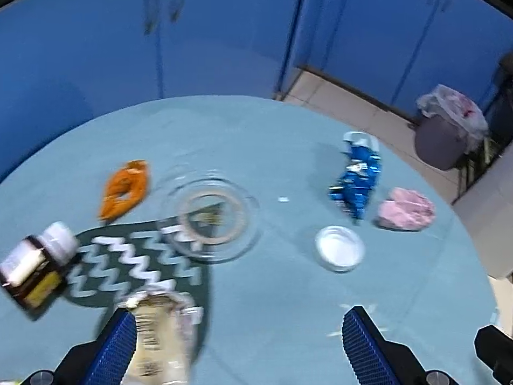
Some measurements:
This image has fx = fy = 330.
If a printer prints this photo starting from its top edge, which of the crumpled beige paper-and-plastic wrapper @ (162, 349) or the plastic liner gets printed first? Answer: the plastic liner
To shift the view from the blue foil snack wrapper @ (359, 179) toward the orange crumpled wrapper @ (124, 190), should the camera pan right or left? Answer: left
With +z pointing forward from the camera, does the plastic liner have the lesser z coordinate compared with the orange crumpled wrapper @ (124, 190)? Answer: no
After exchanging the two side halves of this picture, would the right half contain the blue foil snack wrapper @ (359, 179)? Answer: no
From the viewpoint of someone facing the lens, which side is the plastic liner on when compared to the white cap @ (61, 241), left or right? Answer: left
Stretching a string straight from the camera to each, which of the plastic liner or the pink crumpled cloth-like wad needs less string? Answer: the pink crumpled cloth-like wad
